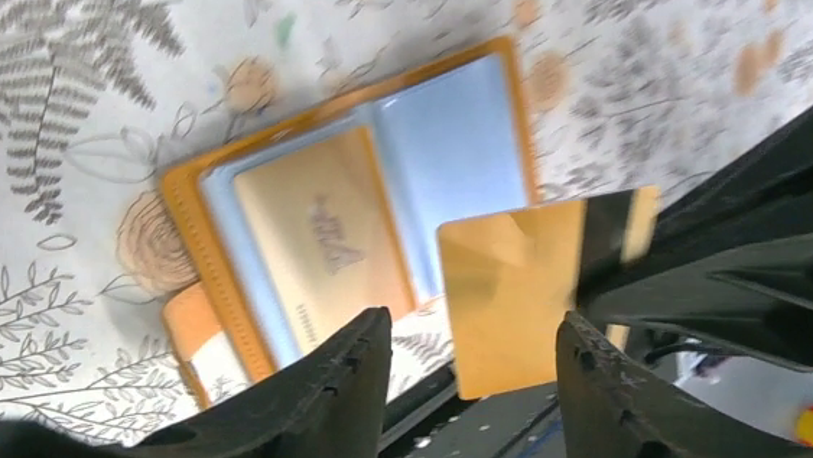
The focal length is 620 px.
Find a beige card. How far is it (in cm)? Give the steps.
Position in the image: (312, 198)
Edge pixels: (266, 264), (390, 218)
Span in the image = √((390 - 266)² + (264 - 218)²) = 132 px
True span ≈ 5.1 cm
Distance = focal length × true span / span in the image = 620 × 5.1 / 132 = 24.0 cm
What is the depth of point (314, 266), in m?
0.233
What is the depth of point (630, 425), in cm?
7.9
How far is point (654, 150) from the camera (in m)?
0.396
